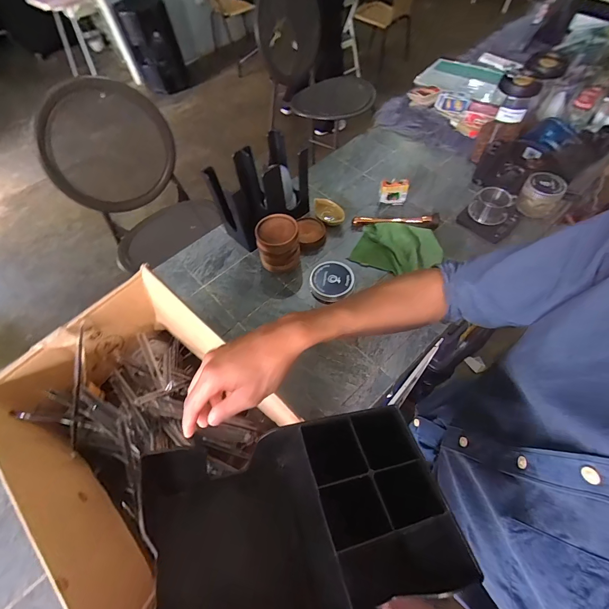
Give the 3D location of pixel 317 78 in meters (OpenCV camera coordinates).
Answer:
(0.063, -1.098, 1.599)

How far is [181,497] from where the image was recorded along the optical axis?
1.026ft

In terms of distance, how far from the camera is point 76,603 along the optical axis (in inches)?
13.16

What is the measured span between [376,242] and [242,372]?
1.979 ft

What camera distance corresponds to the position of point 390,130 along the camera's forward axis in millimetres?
1098

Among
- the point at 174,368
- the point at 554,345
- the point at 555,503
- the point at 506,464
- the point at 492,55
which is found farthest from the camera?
the point at 492,55

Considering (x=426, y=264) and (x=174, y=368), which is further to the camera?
(x=426, y=264)

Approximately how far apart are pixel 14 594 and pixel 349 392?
2.120ft

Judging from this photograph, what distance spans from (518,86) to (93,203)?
1.300 meters

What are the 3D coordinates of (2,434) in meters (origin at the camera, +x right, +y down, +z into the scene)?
(-0.407, 0.175, 0.445)

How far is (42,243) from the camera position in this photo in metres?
2.081

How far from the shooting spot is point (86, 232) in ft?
6.830

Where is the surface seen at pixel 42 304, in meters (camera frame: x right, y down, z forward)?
(-1.575, -0.002, 1.983)

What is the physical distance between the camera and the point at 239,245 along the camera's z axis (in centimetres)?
88.9

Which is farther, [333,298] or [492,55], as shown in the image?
[492,55]

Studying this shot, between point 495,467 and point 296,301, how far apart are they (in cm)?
52.0

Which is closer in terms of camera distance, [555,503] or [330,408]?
[555,503]

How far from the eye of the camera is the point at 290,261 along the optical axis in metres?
0.793

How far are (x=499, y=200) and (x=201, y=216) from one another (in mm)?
1112

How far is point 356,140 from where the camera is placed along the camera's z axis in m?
1.047

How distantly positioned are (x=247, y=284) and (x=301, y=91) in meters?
1.379

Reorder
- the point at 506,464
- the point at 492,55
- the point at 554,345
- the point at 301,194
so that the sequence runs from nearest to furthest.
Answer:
the point at 554,345 → the point at 506,464 → the point at 301,194 → the point at 492,55

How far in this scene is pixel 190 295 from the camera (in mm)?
825
